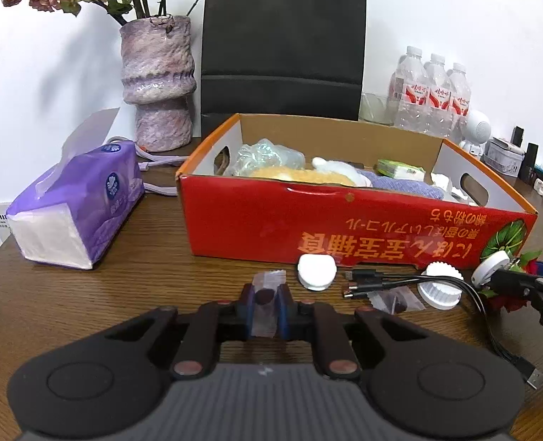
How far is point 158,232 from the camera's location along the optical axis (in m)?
0.240

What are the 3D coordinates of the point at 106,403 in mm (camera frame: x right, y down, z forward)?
(-35, 39, 38)

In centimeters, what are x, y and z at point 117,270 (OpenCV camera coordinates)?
(-13.0, 4.2, 19.5)

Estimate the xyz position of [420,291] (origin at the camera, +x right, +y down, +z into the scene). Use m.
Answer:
(0.118, 0.055, 0.181)

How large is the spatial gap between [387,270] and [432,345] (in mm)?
146

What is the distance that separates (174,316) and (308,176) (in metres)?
0.153

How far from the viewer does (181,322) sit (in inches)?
3.43

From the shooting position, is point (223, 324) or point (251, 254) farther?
point (251, 254)

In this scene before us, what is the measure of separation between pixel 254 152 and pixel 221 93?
7.39 inches

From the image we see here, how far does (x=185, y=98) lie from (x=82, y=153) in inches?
10.83

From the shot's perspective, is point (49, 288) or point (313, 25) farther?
point (313, 25)

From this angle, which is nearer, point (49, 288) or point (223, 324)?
point (223, 324)

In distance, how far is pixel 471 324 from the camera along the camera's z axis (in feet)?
0.504

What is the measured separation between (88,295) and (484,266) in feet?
1.046

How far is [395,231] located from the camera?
178 mm

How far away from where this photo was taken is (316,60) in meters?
0.357

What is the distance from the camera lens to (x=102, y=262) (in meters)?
0.201

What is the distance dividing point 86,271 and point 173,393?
0.661 ft

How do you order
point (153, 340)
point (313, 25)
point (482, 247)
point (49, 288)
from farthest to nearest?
1. point (313, 25)
2. point (482, 247)
3. point (49, 288)
4. point (153, 340)

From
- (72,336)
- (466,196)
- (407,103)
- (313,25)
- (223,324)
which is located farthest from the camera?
(407,103)

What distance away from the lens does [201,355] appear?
0.208 feet

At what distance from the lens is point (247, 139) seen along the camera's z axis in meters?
0.365

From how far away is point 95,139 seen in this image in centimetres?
22.0
